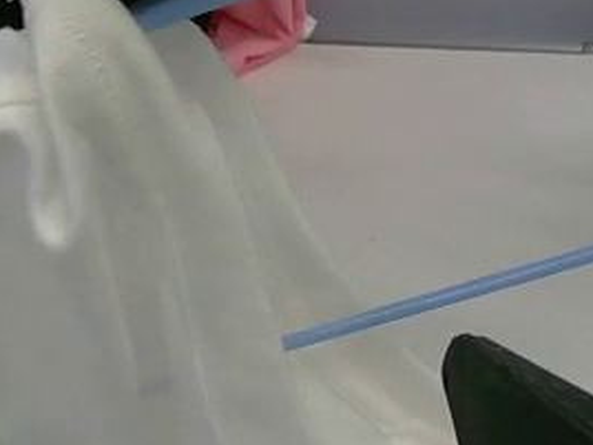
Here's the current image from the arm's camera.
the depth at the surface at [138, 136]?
15.6 cm
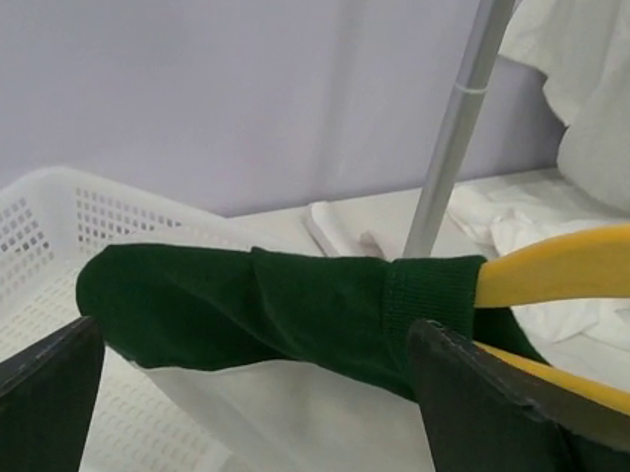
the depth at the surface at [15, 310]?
56.3 cm
